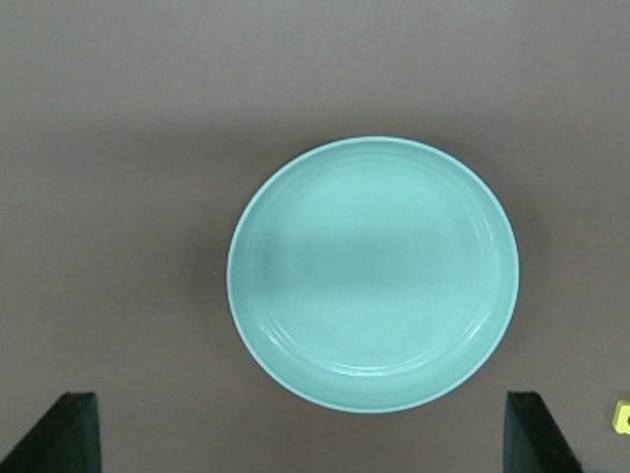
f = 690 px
the blue plate seen at (374, 255) camera depth: 48.4 centimeters
the blue plate seen at (374, 255) width estimate: 19.6 centimeters
